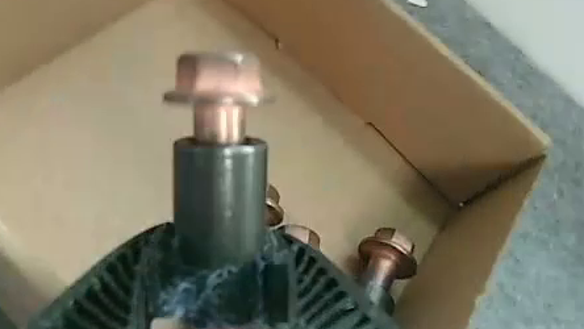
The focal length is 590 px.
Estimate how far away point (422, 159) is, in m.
0.241
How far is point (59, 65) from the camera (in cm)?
21.1
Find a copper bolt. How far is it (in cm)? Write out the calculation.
Pixel: (386, 253)
Edge pixels: (367, 238), (397, 279)
Span in the image = sqrt((397 - 367)^2 + (279 - 238)^2) = 51 px
Actual span ≈ 1.7 cm
Depth = focal length * actual span / span in the image = 590 * 1.7 / 51 = 19.7 cm
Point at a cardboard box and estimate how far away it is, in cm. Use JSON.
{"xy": [8, 117], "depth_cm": 19.3}
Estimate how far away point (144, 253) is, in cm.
11.0
